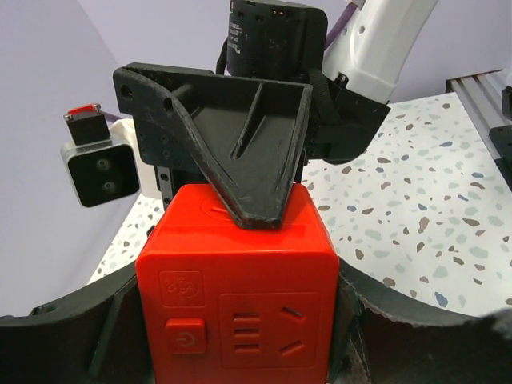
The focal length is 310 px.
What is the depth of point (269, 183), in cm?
10.4
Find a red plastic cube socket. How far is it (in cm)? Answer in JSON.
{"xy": [238, 300], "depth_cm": 9.3}
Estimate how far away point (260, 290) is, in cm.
9.2
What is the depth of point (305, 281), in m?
0.092
